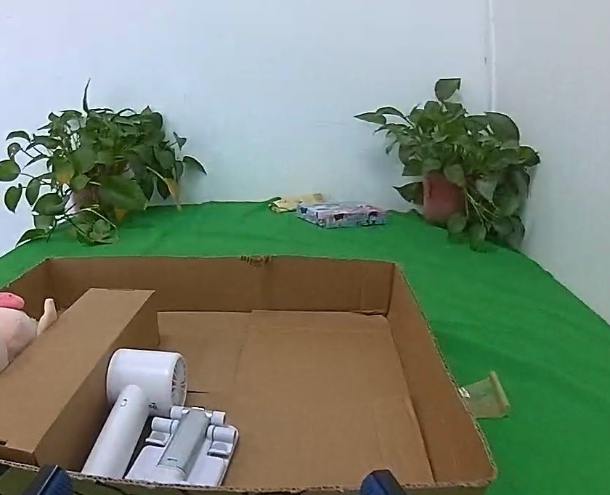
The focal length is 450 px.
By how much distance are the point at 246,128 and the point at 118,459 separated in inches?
42.83

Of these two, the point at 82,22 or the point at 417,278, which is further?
the point at 82,22

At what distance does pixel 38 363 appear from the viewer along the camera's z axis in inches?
11.88

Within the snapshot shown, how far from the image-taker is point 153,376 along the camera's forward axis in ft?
1.070

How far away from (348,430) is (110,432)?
19.4cm

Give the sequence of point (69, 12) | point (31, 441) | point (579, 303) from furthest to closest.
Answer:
1. point (69, 12)
2. point (579, 303)
3. point (31, 441)

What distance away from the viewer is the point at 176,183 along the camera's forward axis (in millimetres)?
1168

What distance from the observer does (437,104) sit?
108.4 centimetres

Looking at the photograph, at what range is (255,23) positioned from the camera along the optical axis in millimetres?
1151

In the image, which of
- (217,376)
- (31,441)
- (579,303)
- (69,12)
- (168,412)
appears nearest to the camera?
(31,441)

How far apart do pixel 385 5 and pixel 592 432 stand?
1.164 metres

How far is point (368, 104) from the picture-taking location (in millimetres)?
1226

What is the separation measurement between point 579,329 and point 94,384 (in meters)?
0.685

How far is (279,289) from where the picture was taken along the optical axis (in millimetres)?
549

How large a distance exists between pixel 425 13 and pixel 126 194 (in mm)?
973

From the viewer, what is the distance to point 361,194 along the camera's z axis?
4.273 feet

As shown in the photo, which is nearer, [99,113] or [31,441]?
[31,441]

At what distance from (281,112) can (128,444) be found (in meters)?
1.086

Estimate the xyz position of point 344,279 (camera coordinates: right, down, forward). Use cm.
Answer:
(4.9, 3.8, 54.8)

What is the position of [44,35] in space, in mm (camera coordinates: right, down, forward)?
(-743, -716, 1111)

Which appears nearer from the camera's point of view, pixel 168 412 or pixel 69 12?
pixel 168 412

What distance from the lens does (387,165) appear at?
1.278m

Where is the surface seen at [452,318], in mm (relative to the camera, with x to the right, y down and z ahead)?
(211, 90, 604)
